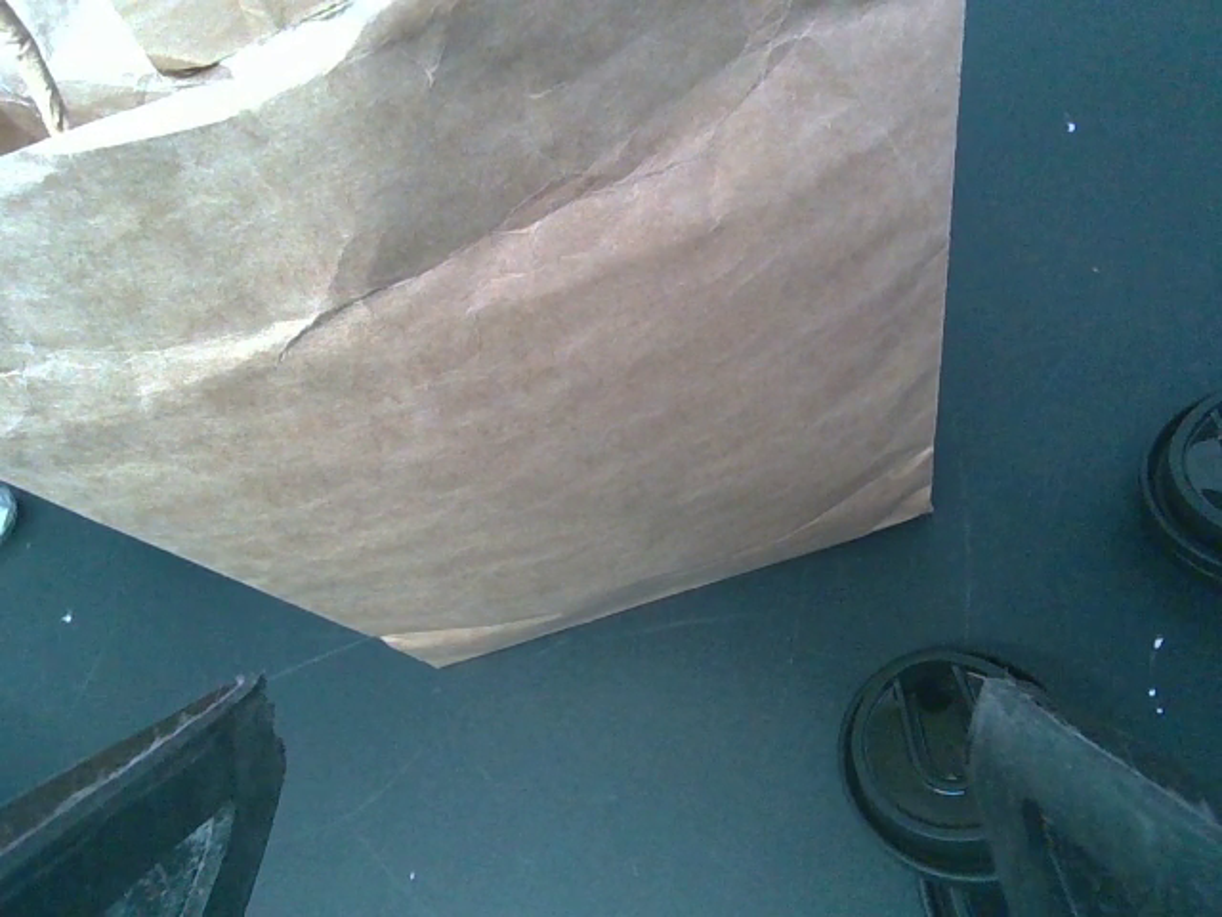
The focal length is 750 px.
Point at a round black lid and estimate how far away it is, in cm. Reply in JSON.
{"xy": [909, 717], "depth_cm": 28.9}
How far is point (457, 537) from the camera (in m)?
0.243
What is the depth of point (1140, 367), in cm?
35.4
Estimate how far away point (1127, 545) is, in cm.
31.8
